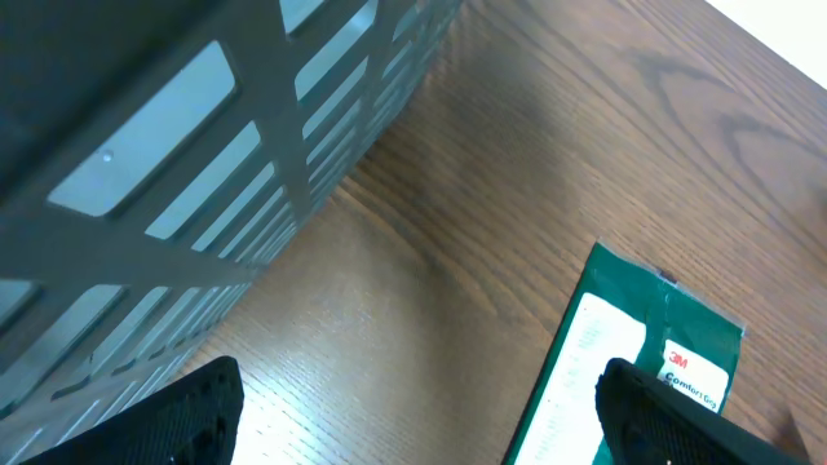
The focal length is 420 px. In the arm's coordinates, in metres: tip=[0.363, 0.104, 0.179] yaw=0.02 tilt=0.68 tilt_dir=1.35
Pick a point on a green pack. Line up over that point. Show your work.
Green pack: at (636, 320)
Where the gripper would land: (360, 340)
Error right in the image ≈ 0.197 m
Error up in the image ≈ 0.013 m
Image right, in the arm's axes = (cos(yaw), sin(yaw)) = (cos(0.02), sin(0.02)) = (1.000, 0.020)
Image up, in the arm's axes = (-sin(yaw), cos(yaw)) = (-0.020, 1.000)
Move = error right × image right + error up × image up = 0.197 × (1.000, 0.020) + 0.013 × (-0.020, 1.000) = (0.197, 0.017) m
Target = tip + move = (0.363, 0.104) + (0.197, 0.017) = (0.560, 0.121) m
Length of the move = √(0.197² + 0.017²) = 0.198 m
Already lined up (within 0.02 m)? 0.198 ≥ 0.02, so no
